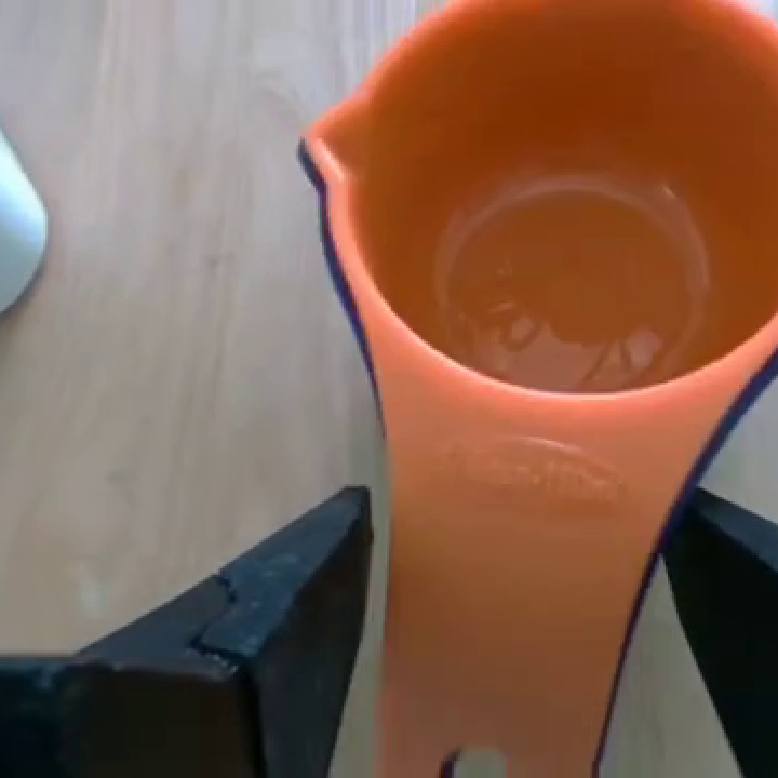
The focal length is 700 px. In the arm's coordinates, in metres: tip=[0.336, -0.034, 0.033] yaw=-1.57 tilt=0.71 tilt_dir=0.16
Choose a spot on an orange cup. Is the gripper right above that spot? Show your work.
Orange cup: pixel (584, 163)
Going straight down, the gripper lands at: (514, 510)
Error right in the image ≈ 0.016 m
Error up in the image ≈ 0.073 m
Image right, in the arm's axes = (cos(yaw), sin(yaw)) = (cos(-1.57), sin(-1.57)) = (0.001, -1.000)
Image up, in the arm's axes = (-sin(yaw), cos(yaw)) = (1.000, 0.001)
Move = error right * image right + error up * image up = 0.016 * (0.001, -1.000) + 0.073 * (1.000, 0.001) = (0.073, -0.016) m
Goal = tip + move = (0.336, -0.034) + (0.073, -0.016) = (0.409, -0.050) m
Distance to move = sqrt(0.073^2 + (-0.016)^2) = 0.075 m
Lined up (within 0.02 m)? 0.075 >= 0.02, so no
